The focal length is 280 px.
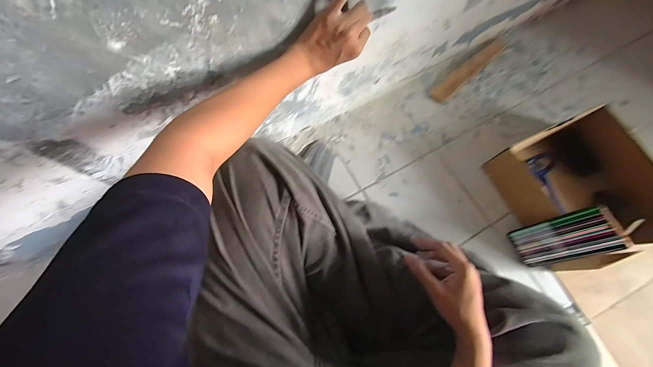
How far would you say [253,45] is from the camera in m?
0.37

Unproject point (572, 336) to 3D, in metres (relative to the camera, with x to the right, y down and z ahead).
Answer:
(0.292, 0.182, 0.333)

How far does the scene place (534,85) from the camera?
0.71m

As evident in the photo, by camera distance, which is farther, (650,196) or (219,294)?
(650,196)

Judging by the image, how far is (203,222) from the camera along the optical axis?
8.14 inches

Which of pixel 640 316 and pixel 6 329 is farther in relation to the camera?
pixel 640 316

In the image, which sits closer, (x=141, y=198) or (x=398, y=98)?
(x=141, y=198)

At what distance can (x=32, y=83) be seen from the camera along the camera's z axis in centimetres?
27.4

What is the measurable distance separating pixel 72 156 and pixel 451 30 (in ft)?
2.32

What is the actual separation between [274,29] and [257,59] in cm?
4.7

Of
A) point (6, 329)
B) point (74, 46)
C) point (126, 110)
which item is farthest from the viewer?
point (126, 110)

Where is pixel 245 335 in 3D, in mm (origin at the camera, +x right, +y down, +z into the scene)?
(-105, 198, 364)

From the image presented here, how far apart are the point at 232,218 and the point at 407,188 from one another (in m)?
0.40

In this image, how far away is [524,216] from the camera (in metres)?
0.58

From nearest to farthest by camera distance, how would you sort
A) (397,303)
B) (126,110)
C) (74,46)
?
(74,46), (126,110), (397,303)

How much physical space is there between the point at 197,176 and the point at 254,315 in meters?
0.23

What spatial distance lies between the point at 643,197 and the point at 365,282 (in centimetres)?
63.2

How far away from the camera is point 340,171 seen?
0.64m

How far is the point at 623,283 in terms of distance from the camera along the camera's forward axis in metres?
0.57

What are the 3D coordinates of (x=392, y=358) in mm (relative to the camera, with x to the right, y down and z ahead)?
(94, 252, 401)

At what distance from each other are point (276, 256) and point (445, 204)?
40.8 cm

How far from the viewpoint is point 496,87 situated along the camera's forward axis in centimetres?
71.3

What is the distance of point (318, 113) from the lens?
615 millimetres
